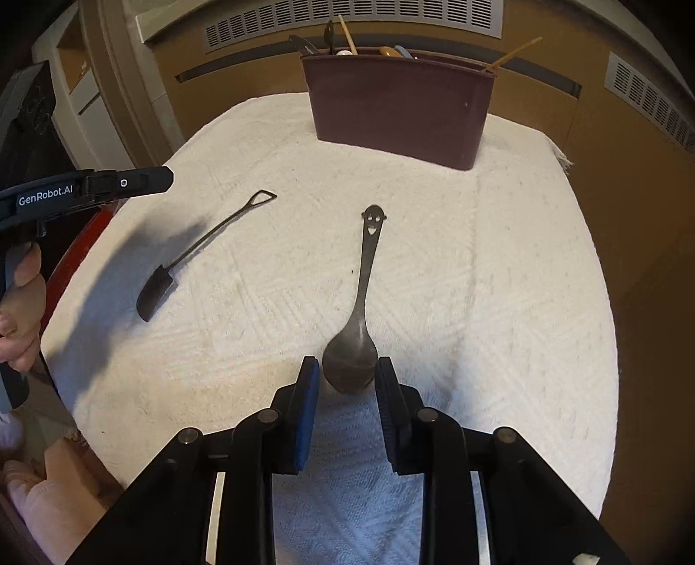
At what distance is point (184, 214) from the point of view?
22.1 cm

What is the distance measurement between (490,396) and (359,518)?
0.297 ft

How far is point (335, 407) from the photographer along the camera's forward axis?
125mm

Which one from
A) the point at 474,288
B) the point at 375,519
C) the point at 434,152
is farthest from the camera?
the point at 434,152

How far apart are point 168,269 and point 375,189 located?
7.28 inches

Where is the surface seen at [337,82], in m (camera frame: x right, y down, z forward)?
(-0.008, -0.204, 0.197)

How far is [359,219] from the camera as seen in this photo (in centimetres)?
19.2

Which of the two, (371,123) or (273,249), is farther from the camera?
(371,123)

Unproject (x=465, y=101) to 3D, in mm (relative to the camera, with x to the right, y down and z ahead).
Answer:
(99, -161, 162)

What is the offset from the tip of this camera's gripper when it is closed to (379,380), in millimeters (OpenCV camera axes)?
(13, -1, -23)

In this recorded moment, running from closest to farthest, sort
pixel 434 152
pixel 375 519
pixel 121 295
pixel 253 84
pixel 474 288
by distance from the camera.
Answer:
pixel 375 519
pixel 474 288
pixel 121 295
pixel 434 152
pixel 253 84

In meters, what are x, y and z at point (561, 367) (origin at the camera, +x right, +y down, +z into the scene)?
(0.132, 0.044, 0.120)

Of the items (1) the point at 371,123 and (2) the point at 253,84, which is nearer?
(1) the point at 371,123

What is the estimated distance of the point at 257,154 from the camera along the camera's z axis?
0.267 meters

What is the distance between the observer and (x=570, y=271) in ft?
0.506

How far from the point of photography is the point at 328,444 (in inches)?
4.51

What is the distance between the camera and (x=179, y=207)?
230 mm

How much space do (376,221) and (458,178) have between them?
0.102 metres

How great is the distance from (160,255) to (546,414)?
1.009ft

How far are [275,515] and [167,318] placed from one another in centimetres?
14.5

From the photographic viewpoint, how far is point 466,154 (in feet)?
0.679

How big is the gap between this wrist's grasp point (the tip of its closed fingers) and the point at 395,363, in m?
0.025

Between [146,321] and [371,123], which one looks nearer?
[146,321]

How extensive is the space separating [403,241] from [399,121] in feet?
0.427

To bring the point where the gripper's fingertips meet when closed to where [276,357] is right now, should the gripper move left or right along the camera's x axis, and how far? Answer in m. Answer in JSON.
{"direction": "left", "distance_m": 0.039}

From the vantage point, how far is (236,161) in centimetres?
26.5

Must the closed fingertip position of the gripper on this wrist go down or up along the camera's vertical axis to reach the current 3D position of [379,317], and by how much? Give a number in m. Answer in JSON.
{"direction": "up", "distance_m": 0.024}
